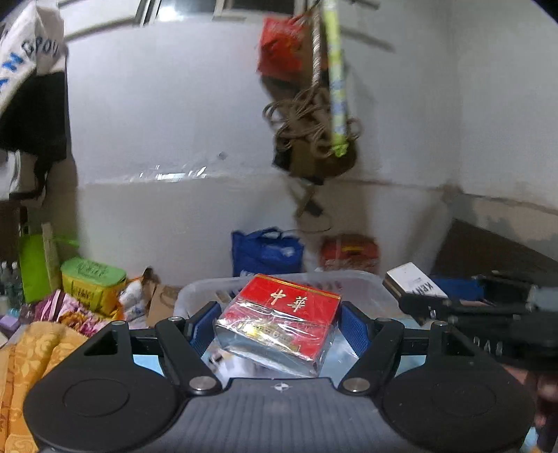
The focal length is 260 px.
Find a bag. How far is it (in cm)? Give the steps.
Location: (268, 252)
Edge pixels: (232, 253), (303, 249)
Apparent size = sqrt((303 - 232)^2 + (253 - 249)^2) = 71 px
True size ≈ 26.0 cm
Depth = focal length * true size / apparent size = 260 * 26.0 / 71 = 95.2 cm
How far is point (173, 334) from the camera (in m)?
0.089
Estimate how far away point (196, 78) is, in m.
0.776
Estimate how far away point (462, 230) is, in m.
1.061
